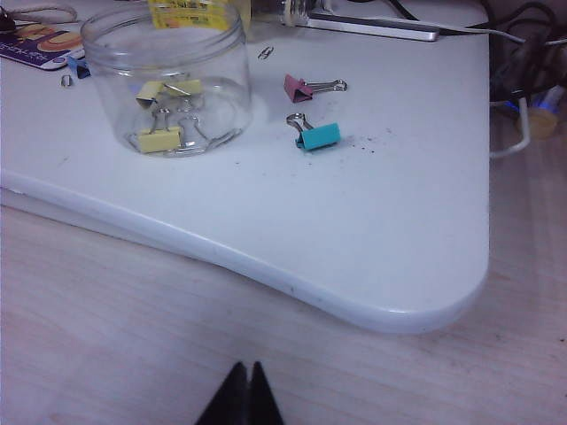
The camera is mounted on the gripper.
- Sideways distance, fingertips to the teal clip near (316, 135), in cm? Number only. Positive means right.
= 2.3
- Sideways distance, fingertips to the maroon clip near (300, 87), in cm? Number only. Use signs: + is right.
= 1.3
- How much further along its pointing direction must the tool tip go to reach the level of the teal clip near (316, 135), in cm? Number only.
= 18.2
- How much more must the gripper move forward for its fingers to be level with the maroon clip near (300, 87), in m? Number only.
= 0.251
